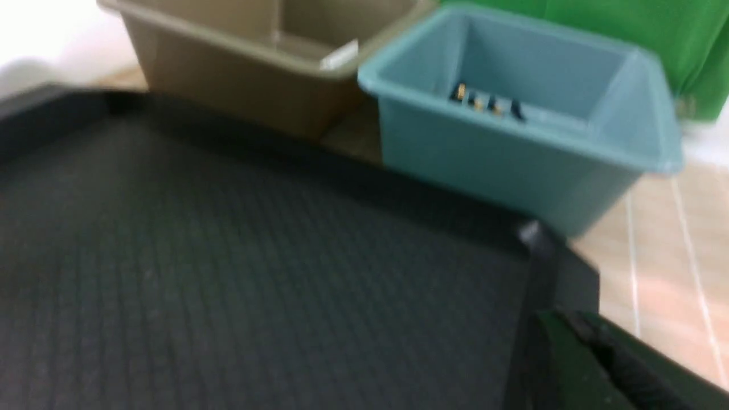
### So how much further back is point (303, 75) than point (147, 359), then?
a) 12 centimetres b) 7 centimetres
a

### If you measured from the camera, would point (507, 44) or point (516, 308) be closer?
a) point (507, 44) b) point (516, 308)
b

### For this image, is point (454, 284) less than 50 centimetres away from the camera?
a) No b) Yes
b

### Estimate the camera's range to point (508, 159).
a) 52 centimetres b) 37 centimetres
b

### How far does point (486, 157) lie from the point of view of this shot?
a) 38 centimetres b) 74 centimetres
a

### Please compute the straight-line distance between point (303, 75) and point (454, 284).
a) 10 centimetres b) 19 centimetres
b

